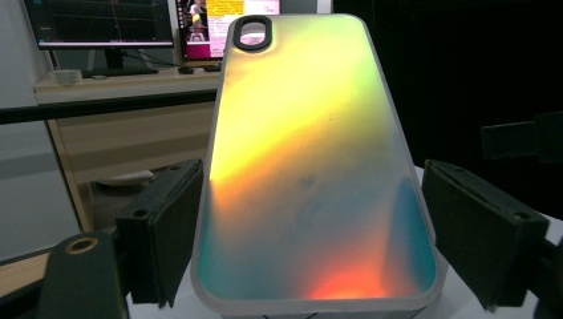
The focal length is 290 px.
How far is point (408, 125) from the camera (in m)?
1.335
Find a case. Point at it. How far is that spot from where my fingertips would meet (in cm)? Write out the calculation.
Where the fingertips would meet: at (308, 176), depth ≈ 11.2 cm
Case: at (312, 165), depth ≈ 9.5 cm
Forward = object depth - fingertip depth = 9.5 - 11.2 = -1.7 cm
Right of the fingertips ≈ 0.0 cm
Down from the fingertips ≈ -0.5 cm
Total distance = √(forward² + right² + down²) = √((-1.7)² + 0.0² + (-0.5)²) = 1.8 cm
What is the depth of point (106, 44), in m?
1.410
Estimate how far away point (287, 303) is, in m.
0.074
